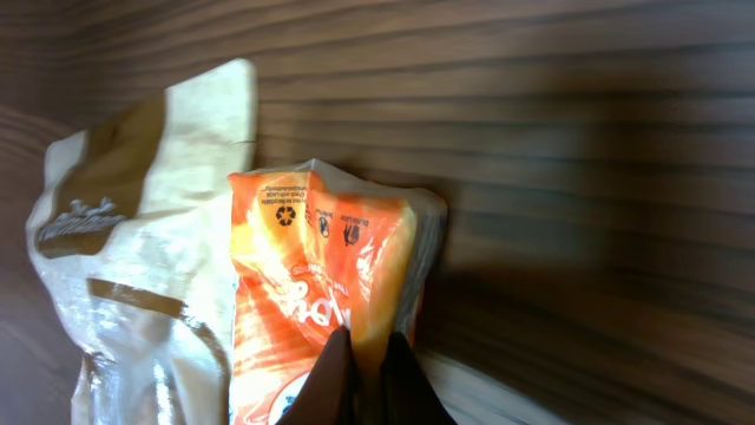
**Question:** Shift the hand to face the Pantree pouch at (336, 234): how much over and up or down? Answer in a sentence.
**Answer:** Jog 0.008 m to the left and 0.031 m up.

